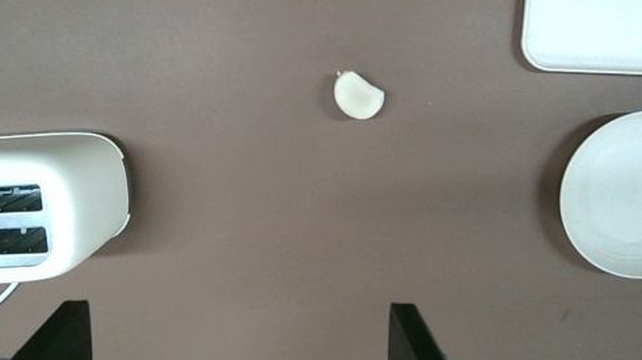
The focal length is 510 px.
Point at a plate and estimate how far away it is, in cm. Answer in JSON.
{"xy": [624, 185], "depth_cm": 59.9}
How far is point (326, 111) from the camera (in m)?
0.610
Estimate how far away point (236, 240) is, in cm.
63.6
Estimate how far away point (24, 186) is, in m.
0.488
